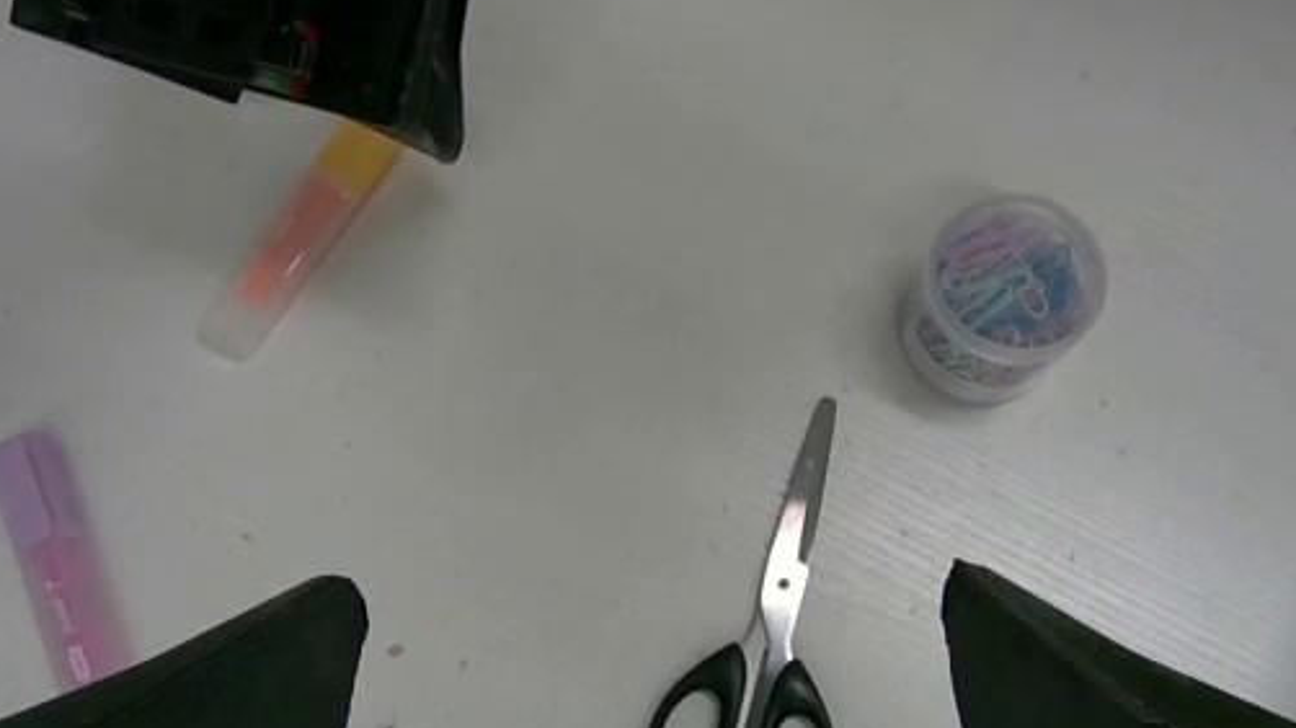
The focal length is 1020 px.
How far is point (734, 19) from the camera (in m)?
0.417
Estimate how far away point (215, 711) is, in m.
0.104
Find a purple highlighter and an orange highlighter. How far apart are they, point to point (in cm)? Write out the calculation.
Purple highlighter: pixel (29, 473), depth ≈ 36.0 cm
Orange highlighter: pixel (357, 156), depth ≈ 38.8 cm
Gap across the image ≈ 16.3 cm
Depth gap = 38.8 - 36.0 = 2.8 cm
Distance = √(gap across the image² + depth gap²) = √(16.3² + 2.8²) = 16.5 cm
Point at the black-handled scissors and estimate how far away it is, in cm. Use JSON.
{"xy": [770, 693], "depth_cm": 34.4}
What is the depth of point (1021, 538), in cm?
36.2
